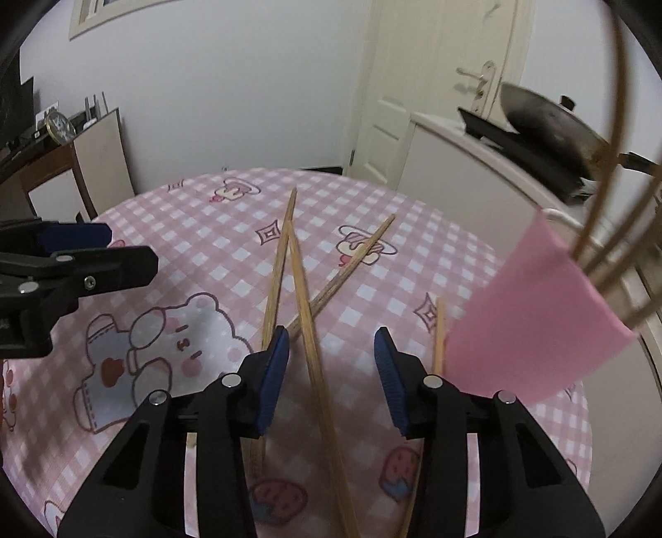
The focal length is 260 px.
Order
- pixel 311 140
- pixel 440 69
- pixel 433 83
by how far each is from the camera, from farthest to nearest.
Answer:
pixel 311 140, pixel 433 83, pixel 440 69

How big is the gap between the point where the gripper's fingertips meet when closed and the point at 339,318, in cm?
3.4

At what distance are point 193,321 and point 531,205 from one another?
411 millimetres

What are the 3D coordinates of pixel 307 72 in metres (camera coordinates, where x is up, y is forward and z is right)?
(1.096, 1.108, -0.124)

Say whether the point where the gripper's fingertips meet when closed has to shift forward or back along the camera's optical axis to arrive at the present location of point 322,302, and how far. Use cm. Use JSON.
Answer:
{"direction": "forward", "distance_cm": 3.9}

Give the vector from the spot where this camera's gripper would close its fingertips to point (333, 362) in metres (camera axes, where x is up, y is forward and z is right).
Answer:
(-0.017, 0.011, 0.001)

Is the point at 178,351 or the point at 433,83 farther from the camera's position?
the point at 433,83

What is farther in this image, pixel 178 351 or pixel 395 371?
pixel 178 351

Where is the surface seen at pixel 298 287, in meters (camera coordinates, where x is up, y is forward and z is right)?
(-0.012, 0.172, -0.021)

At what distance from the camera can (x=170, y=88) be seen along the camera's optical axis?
86.7cm

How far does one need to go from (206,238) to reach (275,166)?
145.8 centimetres

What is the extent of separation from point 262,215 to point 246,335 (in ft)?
0.398

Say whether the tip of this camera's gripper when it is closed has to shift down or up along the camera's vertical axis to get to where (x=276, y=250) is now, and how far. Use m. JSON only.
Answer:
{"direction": "up", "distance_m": 0.051}

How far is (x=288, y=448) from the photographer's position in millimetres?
103

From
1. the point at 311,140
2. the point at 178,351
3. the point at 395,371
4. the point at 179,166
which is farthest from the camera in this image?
the point at 311,140

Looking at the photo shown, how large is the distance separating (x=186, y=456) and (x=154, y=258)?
0.099 metres

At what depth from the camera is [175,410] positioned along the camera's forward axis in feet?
0.206

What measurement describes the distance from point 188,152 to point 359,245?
1.423 metres

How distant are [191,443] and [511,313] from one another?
16.4 centimetres

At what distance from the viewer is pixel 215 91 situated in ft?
3.283

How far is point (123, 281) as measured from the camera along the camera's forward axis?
3.08 inches

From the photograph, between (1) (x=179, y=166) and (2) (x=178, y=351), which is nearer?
(2) (x=178, y=351)

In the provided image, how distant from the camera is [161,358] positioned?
0.401 ft

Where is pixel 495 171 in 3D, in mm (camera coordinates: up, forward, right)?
(150, 311, 254)

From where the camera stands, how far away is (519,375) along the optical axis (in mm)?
86

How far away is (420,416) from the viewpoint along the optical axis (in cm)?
6.6

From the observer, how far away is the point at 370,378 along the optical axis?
0.445ft
